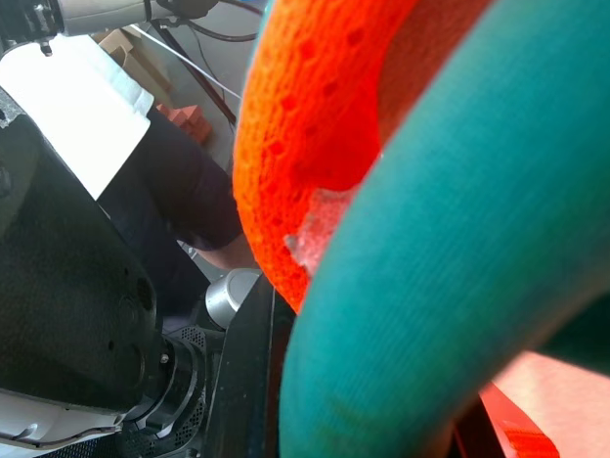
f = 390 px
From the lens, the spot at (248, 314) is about 7.1 centimetres away.
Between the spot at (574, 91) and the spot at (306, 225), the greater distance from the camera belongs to the spot at (306, 225).
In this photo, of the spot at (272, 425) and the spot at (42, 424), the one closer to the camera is the spot at (272, 425).
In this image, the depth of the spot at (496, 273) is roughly 4.3 centimetres.
